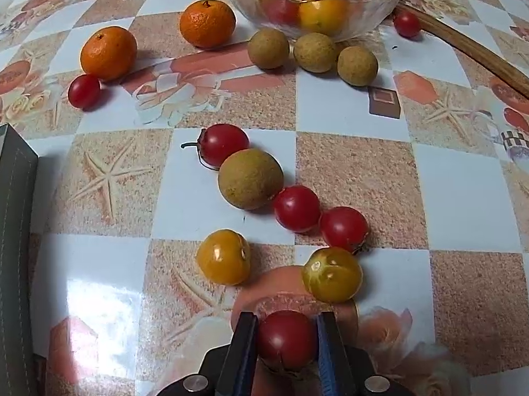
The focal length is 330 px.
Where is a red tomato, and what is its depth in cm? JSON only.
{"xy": [286, 342], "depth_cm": 10.8}
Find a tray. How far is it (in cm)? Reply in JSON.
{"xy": [11, 246], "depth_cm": 11.6}
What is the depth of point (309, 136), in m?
0.165
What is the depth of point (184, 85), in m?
0.173
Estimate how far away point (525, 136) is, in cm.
18.5
